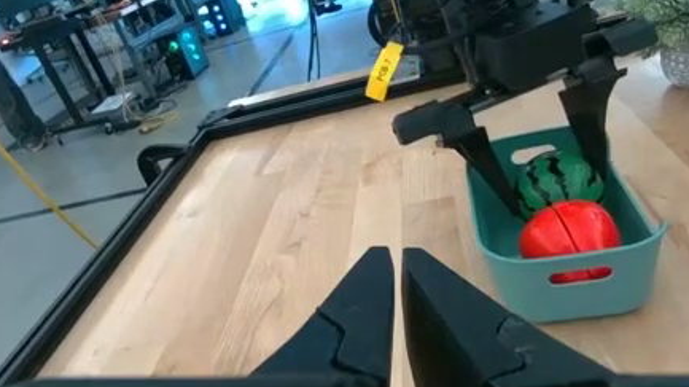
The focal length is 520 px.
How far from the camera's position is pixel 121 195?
300.9cm

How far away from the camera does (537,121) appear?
542 millimetres

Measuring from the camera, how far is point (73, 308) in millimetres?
470

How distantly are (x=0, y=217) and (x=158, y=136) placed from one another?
1.12 metres

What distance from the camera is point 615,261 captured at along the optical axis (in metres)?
0.27

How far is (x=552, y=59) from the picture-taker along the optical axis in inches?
11.51

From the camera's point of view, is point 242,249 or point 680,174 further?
point 242,249

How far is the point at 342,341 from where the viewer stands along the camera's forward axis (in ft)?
0.22

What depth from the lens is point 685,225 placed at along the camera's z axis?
349 mm

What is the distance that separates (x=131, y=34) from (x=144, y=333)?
4767 millimetres

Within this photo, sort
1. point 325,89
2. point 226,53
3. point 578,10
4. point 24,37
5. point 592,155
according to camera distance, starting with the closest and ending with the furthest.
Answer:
point 578,10, point 592,155, point 325,89, point 24,37, point 226,53

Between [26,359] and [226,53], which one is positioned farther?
[226,53]

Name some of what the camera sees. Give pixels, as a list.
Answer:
- tupperware [635,238]

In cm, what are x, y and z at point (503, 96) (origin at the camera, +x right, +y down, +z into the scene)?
(10.8, -6.6, 34.8)

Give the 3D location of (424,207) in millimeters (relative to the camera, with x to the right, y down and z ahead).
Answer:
(71, 13, 462)

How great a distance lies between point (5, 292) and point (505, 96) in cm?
268.9

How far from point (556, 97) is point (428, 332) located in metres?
0.56

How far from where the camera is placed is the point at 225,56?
16.999 ft
